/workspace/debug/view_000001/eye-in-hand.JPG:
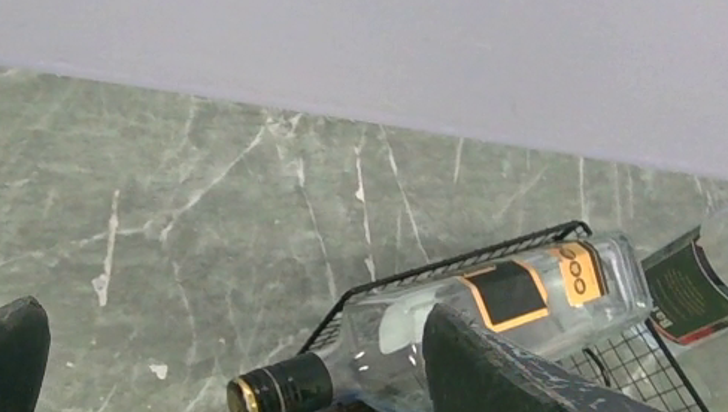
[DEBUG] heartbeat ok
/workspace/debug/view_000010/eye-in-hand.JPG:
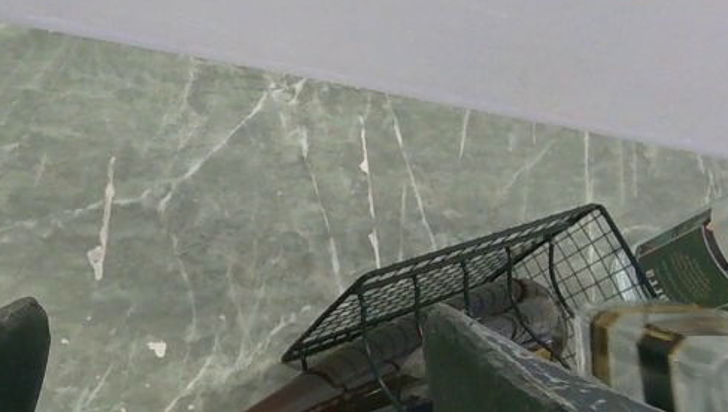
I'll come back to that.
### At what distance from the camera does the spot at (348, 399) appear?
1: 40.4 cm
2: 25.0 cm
1

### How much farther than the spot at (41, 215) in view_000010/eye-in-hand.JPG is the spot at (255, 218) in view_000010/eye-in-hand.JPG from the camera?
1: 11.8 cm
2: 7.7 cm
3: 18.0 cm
2

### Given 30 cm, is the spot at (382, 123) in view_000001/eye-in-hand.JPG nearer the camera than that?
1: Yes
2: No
2

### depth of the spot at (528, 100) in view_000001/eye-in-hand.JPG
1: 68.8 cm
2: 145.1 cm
1

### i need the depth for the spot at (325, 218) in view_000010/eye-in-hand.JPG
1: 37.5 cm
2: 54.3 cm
2

